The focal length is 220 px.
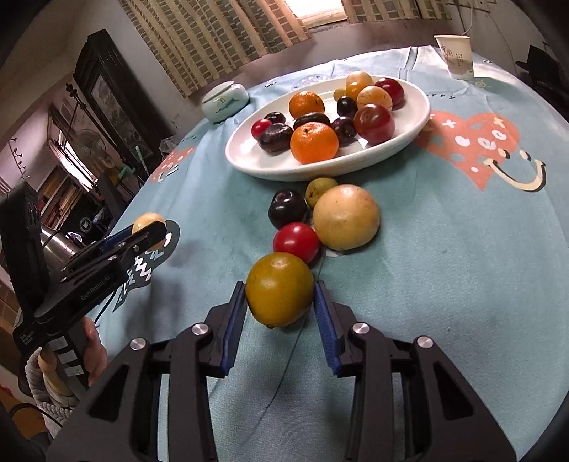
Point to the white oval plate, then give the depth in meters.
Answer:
(320, 171), 0.160 meters

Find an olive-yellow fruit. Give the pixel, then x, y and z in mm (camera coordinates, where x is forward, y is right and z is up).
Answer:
(279, 290), at (104, -1, -28)

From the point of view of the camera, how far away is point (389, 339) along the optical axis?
0.233 feet

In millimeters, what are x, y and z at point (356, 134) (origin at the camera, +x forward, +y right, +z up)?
(207, 79, 104)

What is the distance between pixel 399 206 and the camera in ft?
0.471

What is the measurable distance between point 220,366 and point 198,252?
0.168 m

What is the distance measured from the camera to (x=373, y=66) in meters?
0.344

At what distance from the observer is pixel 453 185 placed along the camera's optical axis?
128 millimetres

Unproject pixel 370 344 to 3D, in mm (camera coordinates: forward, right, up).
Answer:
(65, 31, -40)

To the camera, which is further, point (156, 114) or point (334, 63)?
point (156, 114)

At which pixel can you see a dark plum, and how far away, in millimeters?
[287,209], 159 millimeters

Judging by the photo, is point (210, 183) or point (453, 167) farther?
point (210, 183)

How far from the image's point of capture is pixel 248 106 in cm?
49.6

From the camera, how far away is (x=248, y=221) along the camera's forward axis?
209 millimetres

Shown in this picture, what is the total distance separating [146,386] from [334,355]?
65mm

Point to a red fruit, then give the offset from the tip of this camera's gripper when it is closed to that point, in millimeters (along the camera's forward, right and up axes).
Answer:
(296, 242), offset (8, 8, 30)

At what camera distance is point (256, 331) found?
0.449 feet

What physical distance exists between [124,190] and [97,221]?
76.9cm

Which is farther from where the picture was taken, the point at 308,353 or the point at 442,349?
the point at 308,353

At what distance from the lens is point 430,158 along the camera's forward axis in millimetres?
154

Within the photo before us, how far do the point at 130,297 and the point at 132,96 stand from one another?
1.649 metres

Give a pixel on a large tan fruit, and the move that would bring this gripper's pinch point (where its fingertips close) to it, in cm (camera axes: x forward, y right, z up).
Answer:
(346,217), offset (-0.2, 3.7, 4.5)
